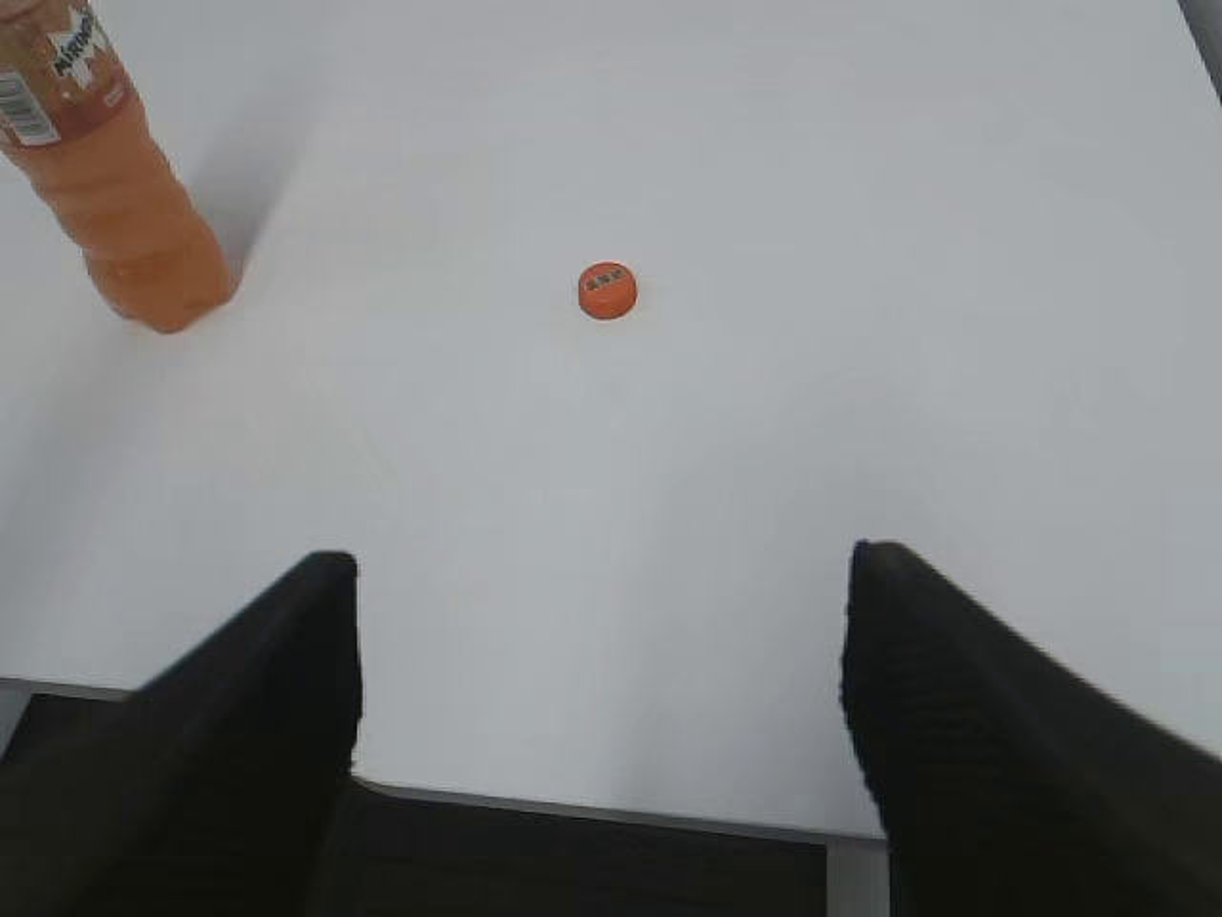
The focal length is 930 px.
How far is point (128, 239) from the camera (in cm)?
42.6
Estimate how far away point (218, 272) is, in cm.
47.2
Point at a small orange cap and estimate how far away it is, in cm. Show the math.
Pixel: (608, 285)
Endpoints: (579, 291), (636, 291)
Size in pixels = 636 - 579 = 57 px
Physical size ≈ 2.8 cm
Depth = focal length · physical size / size in pixels = 930 · 2.8 / 57 = 45.7 cm
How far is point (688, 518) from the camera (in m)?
0.390
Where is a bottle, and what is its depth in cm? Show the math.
Pixel: (73, 128)
Endpoints: (39, 192), (147, 134)
Size in pixels = √((147 - 39)² + (192 - 134)²) = 123 px
Physical size ≈ 5.0 cm
Depth = focal length · physical size / size in pixels = 930 · 5.0 / 123 = 37.8 cm
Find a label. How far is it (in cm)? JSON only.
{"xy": [65, 85], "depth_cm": 36.9}
